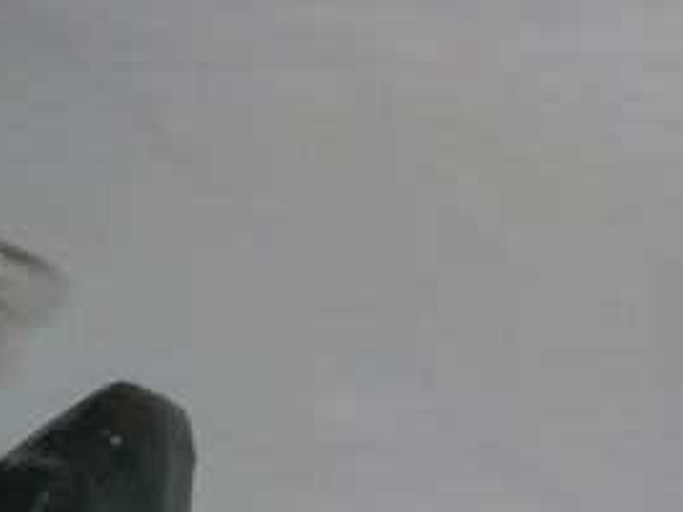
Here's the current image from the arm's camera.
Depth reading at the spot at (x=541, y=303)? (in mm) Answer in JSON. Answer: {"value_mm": 300}
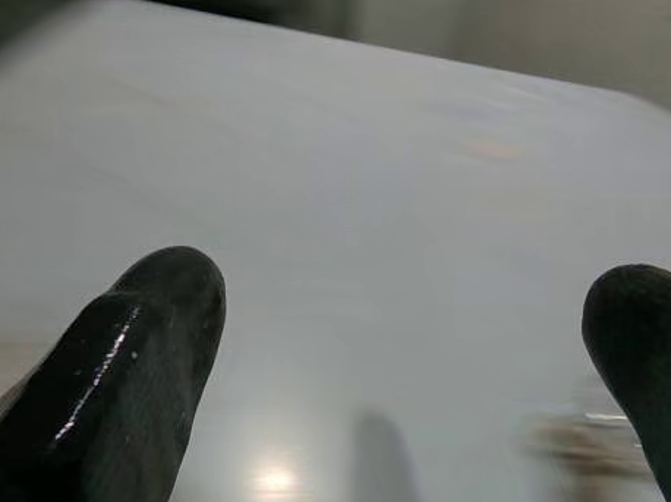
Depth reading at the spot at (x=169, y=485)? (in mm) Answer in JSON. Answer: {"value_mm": 83}
